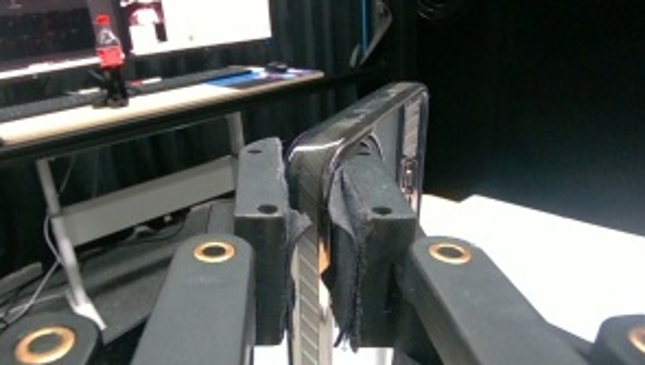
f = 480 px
Query: Judge whether pixel (615, 191) lies more than 2 metres away from the camera.
(A) Yes
(B) No
Result: (B) No
Query: closer one? pixel (158, 276) / pixel (300, 309)
(A) pixel (158, 276)
(B) pixel (300, 309)
Result: (B) pixel (300, 309)
Query: Which of the cola bottle seen at (106, 42) and pixel (318, 195) is at the greater distance from the camera?
(A) pixel (318, 195)
(B) the cola bottle seen at (106, 42)
Result: (B) the cola bottle seen at (106, 42)
Query: Let me know the depth of pixel (442, 127).
(A) 0.75 metres
(B) 1.63 metres
Result: (B) 1.63 metres
Query: Tell me how far into the scene pixel (110, 245) sits, measured from the camera.
(A) 0.64 metres
(B) 1.15 metres
(C) 0.35 metres
(D) 2.07 metres
Result: (D) 2.07 metres
